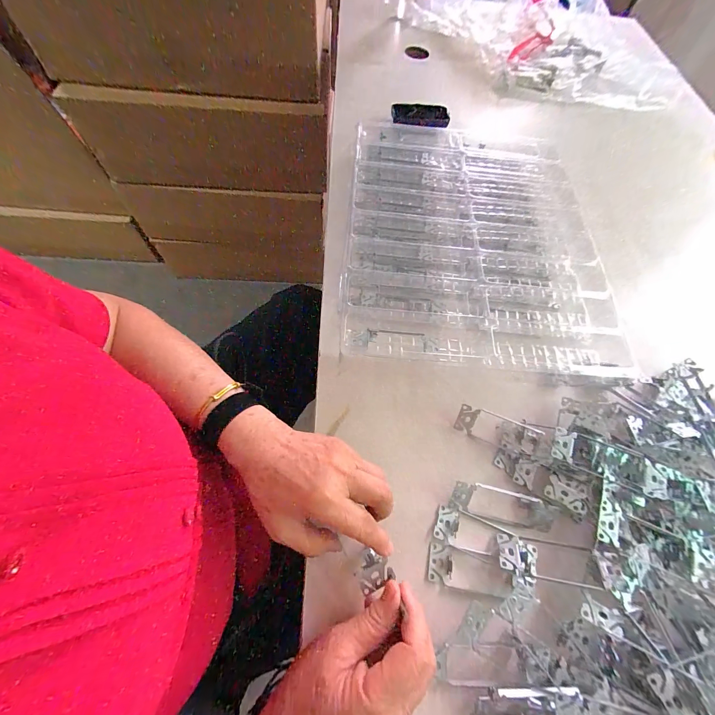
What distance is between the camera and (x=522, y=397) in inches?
15.53

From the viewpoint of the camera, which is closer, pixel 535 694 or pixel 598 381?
pixel 535 694

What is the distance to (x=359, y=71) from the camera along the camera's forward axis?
2.373 ft

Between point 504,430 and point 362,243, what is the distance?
293 millimetres

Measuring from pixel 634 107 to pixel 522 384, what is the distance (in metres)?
0.724

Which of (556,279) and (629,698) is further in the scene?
(556,279)

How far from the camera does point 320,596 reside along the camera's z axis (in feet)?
0.950

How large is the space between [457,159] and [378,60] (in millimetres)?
437

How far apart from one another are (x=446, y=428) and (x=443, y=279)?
0.190 m

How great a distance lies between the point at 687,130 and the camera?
66.4cm

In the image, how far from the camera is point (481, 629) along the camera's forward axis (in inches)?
10.49

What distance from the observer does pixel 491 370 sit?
39.5cm

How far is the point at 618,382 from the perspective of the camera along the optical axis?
36.9cm

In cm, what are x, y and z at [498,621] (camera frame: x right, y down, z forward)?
(12.3, 23.0, 27.1)

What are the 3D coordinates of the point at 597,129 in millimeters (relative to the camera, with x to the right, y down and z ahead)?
(450, -429, 584)

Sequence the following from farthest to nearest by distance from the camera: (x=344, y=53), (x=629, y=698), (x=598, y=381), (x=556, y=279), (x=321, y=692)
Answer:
(x=344, y=53) → (x=556, y=279) → (x=598, y=381) → (x=629, y=698) → (x=321, y=692)

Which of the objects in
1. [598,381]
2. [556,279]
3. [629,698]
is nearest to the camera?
[629,698]

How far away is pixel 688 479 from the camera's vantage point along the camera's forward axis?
31.9 centimetres

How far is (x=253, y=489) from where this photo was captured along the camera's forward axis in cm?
26.3

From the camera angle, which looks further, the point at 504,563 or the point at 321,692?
the point at 504,563

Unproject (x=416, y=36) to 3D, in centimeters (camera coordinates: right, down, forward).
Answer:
(14.4, -78.3, 75.7)

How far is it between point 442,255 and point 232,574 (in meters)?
0.438

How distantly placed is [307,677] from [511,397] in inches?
13.38
